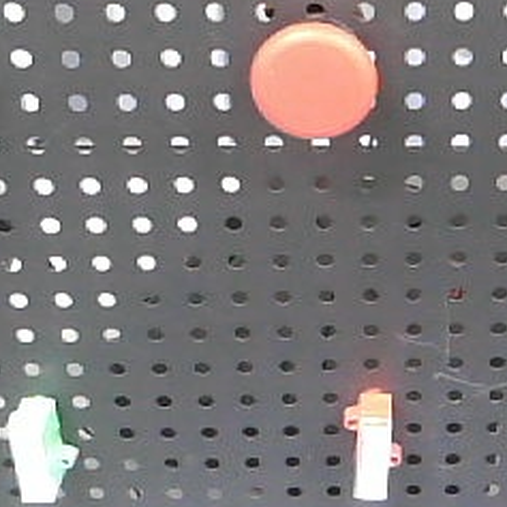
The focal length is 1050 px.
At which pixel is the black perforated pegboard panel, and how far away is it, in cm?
(234, 135), 35.3 cm
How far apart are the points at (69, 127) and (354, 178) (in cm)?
9.6
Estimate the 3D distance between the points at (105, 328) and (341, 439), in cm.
10.1
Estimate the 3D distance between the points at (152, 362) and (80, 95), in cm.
11.0
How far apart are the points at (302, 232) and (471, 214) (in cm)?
6.0
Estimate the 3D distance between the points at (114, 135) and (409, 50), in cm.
10.3
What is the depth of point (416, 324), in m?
0.387
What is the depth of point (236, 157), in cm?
35.8
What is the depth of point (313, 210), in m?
0.366
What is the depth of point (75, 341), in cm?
39.0
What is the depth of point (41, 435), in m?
0.391
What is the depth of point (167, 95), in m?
0.344
